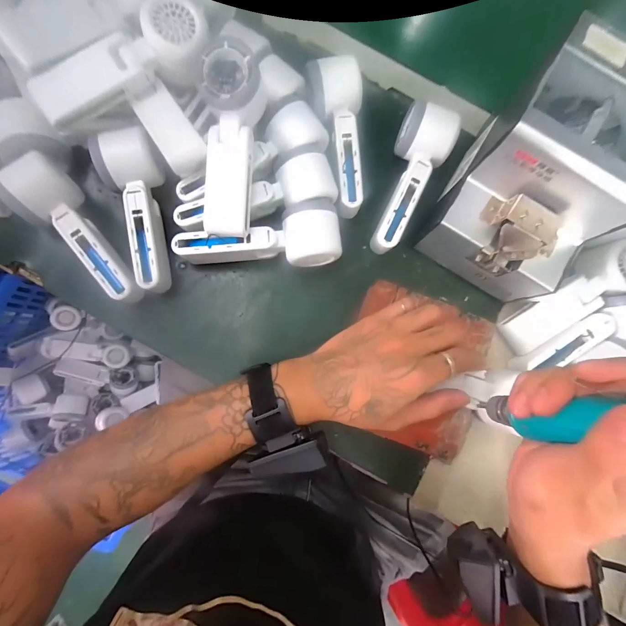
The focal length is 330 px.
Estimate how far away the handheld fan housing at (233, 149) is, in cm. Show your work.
Endpoints: (233, 38), (233, 237)
Physical span ≈ 19.0 cm
Span in the image = 237 - 38 = 199 px
Depth = focal length * physical span / span in the image = 330 * 19.0 / 199 = 31.5 cm
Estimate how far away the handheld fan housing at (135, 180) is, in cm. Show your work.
Endpoints: (110, 131), (168, 290)
Physical span ≈ 17.3 cm
Span in the image = sqrt((168 - 110)^2 + (290 - 131)^2) = 169 px
Depth = focal length * physical span / span in the image = 330 * 17.3 / 169 = 33.8 cm
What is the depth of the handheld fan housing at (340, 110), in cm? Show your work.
Endpoints: (333, 56), (346, 218)
Physical span ≈ 17.4 cm
Span in the image = sqrt((346 - 333)^2 + (218 - 56)^2) = 163 px
Depth = focal length * physical span / span in the image = 330 * 17.4 / 163 = 35.2 cm
